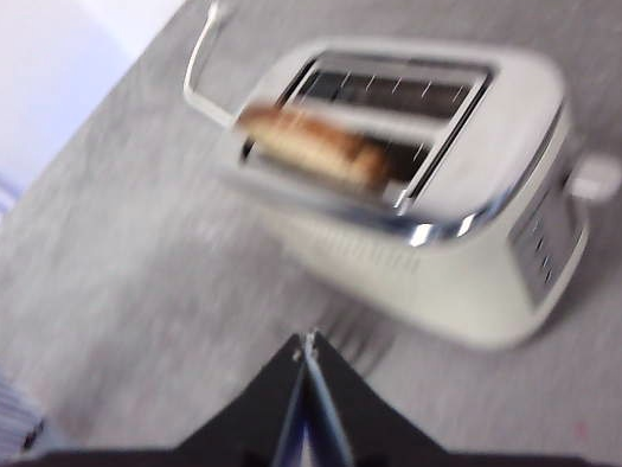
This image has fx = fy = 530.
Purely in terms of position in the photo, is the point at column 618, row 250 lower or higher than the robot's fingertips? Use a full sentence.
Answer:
The point at column 618, row 250 is higher in the photo.
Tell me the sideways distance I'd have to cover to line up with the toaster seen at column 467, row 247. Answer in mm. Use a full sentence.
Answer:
Taken left-right from the claw, the toaster seen at column 467, row 247 is located 89mm to the right.
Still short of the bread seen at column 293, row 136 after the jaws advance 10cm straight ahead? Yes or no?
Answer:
yes
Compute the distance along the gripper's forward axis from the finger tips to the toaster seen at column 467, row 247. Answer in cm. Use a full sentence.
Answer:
Looking down the gripper's axis, the fingertips are behind the toaster seen at column 467, row 247 by 17.2cm.
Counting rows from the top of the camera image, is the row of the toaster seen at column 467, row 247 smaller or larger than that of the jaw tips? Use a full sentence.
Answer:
The row number is smaller for the toaster seen at column 467, row 247.
